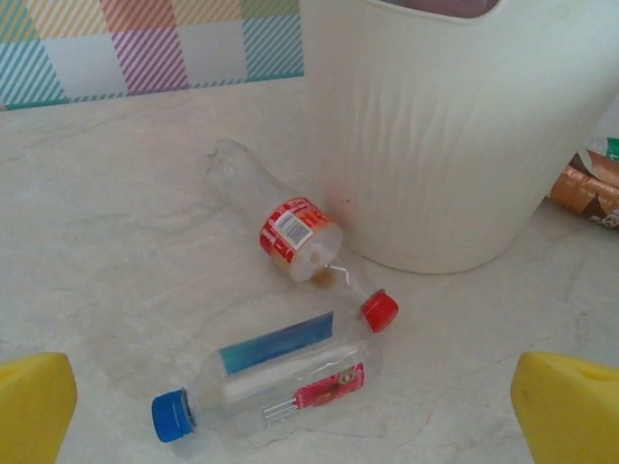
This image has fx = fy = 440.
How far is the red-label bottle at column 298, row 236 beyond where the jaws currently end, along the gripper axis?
~25.0 centimeters.

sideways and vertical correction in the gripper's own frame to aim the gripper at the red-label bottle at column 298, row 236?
0.7 centimeters right; 10.7 centimeters down.

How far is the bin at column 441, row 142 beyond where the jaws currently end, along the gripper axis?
~20.3 centimeters.

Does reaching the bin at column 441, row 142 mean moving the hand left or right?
Right.

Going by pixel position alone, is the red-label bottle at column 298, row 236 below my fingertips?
No.

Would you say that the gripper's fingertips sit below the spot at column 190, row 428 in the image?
No.

